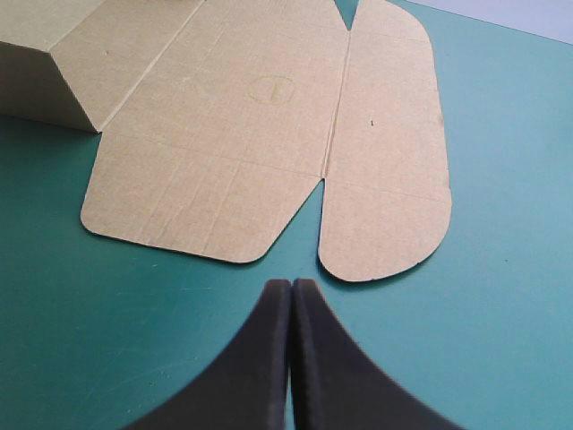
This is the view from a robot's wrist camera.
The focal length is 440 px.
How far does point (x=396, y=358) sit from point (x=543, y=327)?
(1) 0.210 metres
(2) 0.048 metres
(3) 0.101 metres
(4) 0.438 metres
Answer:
(3)
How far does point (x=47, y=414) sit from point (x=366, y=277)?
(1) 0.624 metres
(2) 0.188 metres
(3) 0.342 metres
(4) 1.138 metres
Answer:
(2)
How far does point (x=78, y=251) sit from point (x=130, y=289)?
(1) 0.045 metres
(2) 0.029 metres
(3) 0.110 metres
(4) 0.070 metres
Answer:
(1)
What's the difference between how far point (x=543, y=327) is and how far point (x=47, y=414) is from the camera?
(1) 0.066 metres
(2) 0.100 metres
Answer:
(1)
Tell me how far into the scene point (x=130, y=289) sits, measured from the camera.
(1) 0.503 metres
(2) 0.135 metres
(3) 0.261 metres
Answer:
(3)
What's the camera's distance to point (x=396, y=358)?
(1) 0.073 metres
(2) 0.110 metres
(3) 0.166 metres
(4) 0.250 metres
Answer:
(4)
